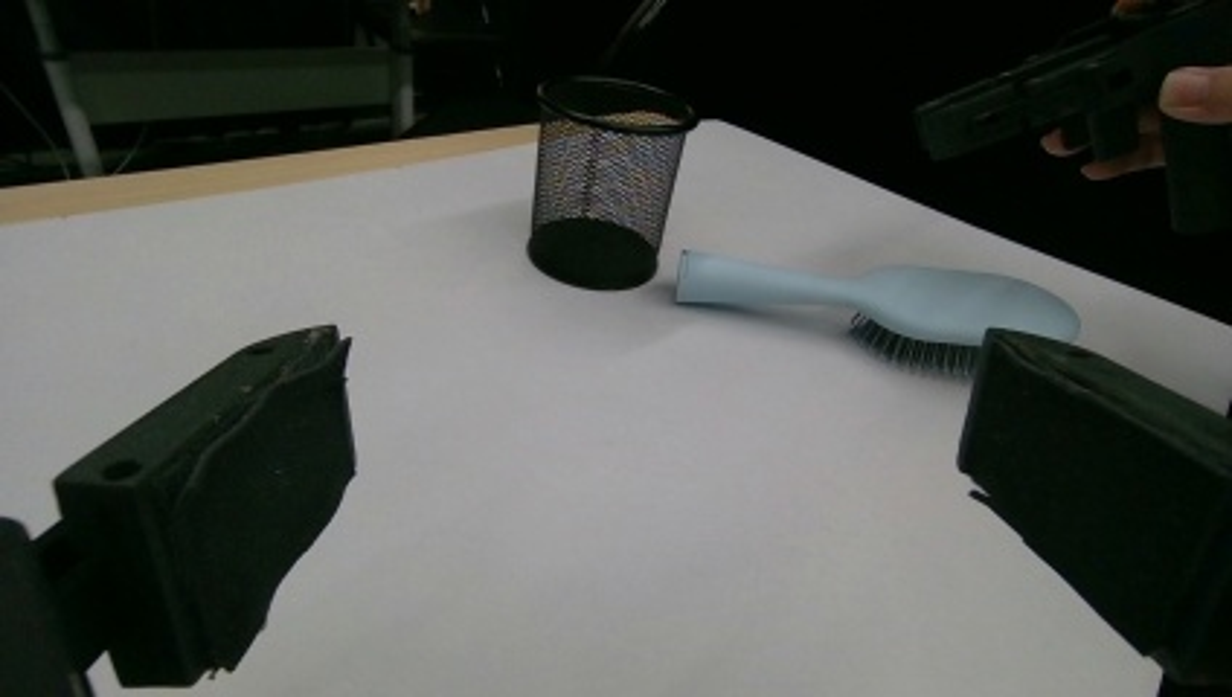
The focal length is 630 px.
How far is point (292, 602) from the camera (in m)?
0.194
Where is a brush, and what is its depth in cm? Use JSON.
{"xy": [925, 309], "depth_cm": 33.6}
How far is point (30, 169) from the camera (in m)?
1.525
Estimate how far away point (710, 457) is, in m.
0.277
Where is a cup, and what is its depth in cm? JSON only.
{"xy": [582, 120], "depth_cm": 31.3}
